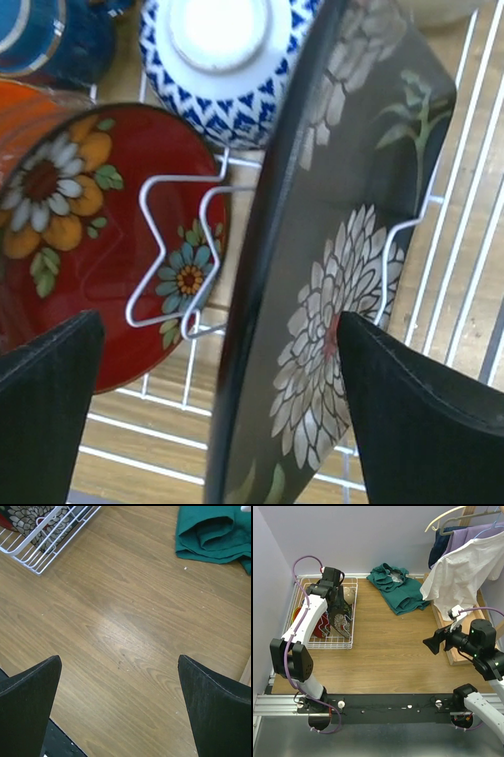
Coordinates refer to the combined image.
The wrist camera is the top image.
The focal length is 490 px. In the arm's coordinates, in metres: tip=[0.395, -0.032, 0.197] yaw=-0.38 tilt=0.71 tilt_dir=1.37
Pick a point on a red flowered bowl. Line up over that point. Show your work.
Red flowered bowl: at (105, 230)
Spot straight below the gripper: (271, 239)
Gap right in the image ~ -0.081 m
Gap up in the image ~ 0.015 m
Image right, in the arm's axes = (cos(yaw), sin(yaw)) = (cos(-0.38), sin(-0.38)) = (0.929, -0.371)
Image up, in the arm's axes = (-sin(yaw), cos(yaw)) = (0.371, 0.929)
Move = gap right * image right + gap up * image up = -0.081 * (0.929, -0.371) + 0.015 * (0.371, 0.929) = (-0.070, 0.044) m
Goal = tip + move = (0.395, -0.032) + (-0.070, 0.044) = (0.325, 0.012) m
Length of the move = sqrt((-0.070)**2 + 0.044**2) = 0.083 m
Lined up before the move (within 0.02 m)? 0.083 >= 0.02, so no
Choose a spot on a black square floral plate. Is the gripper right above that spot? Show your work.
Black square floral plate: at (336, 267)
Spot straight below the gripper: (271, 239)
Gap right in the image ~ 0.036 m
Gap up in the image ~ 0.010 m (as if seen from straight overhead; perspective puts the point's pixel below the landing spot)
Image right, in the arm's axes = (cos(yaw), sin(yaw)) = (cos(-0.38), sin(-0.38)) = (0.929, -0.371)
Image up, in the arm's axes = (-sin(yaw), cos(yaw)) = (0.371, 0.929)
Move = gap right * image right + gap up * image up = 0.036 * (0.929, -0.371) + 0.010 * (0.371, 0.929) = (0.037, -0.004) m
Goal = tip + move = (0.395, -0.032) + (0.037, -0.004) = (0.432, -0.036) m
Length of the move = sqrt(0.037**2 + (-0.004)**2) = 0.037 m
Lined up (within 0.02 m)? 0.037 >= 0.02, so no
